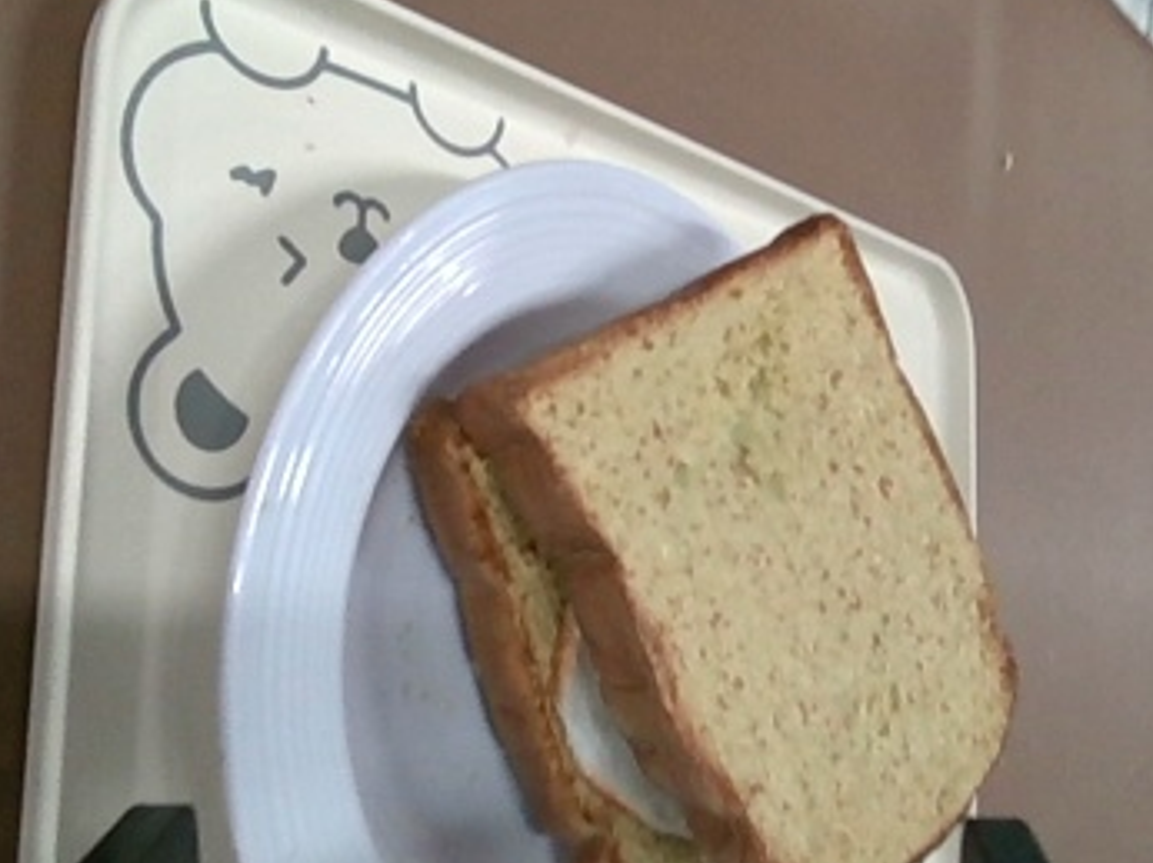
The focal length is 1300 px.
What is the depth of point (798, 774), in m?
0.279
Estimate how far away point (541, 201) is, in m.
0.289
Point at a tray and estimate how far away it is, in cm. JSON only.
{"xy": [248, 81], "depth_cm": 27.2}
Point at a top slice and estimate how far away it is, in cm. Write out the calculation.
Position in the image: (724, 468)
Edge pixels: (647, 312), (919, 855)
Apparent span = √((919 - 647)² + (855 - 312)²) = 607 px
Physical span ≈ 14.0 cm
Depth = focal length · physical span / apparent span = 1300 · 14.0 / 607 = 30.0 cm
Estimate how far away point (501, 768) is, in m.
0.314
